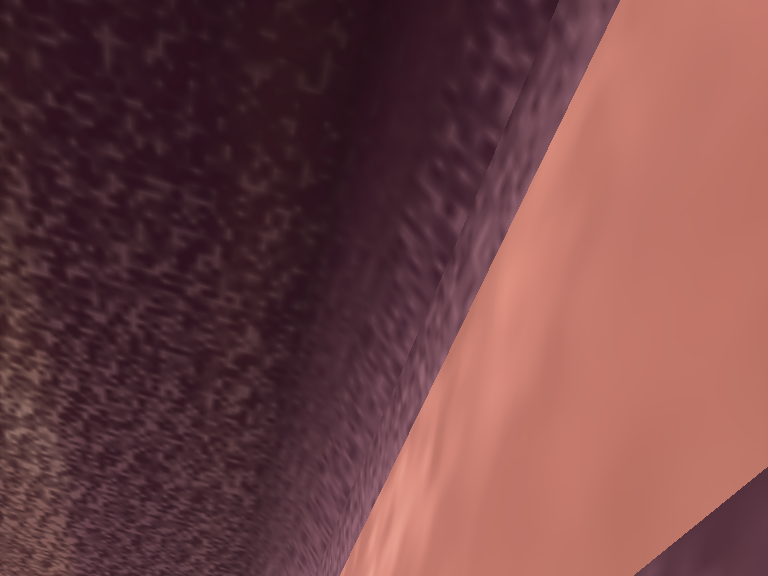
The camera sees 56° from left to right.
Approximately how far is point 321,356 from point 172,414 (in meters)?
0.12

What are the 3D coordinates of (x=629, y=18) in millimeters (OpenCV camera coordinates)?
(53, -58, 154)

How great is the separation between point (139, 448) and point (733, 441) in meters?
0.45

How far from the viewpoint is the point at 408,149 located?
0.27m

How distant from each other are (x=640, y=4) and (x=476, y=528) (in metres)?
0.12

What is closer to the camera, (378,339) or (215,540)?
(378,339)

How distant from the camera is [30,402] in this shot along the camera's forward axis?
1.466 ft

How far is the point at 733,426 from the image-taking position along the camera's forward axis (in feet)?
0.24

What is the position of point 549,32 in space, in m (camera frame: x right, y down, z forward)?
(0.046, -0.072, 0.201)

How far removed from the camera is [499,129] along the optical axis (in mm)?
229

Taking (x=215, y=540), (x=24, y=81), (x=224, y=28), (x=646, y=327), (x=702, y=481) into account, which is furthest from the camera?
(x=215, y=540)

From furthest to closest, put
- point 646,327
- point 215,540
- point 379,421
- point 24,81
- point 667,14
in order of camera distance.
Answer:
point 215,540
point 379,421
point 24,81
point 667,14
point 646,327

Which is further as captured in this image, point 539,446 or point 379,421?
point 379,421

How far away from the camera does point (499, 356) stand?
18.2cm

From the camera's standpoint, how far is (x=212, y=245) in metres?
0.33

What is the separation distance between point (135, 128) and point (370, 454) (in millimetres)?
190

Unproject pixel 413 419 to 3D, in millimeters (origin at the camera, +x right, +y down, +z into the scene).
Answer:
(12, 54, 295)

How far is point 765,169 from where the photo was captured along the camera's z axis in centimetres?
8.2

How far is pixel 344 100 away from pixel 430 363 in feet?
0.34

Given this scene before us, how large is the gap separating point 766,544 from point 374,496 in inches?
11.75

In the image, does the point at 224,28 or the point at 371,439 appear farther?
the point at 371,439

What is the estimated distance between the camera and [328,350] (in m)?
0.36

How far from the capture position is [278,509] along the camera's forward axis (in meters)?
0.48
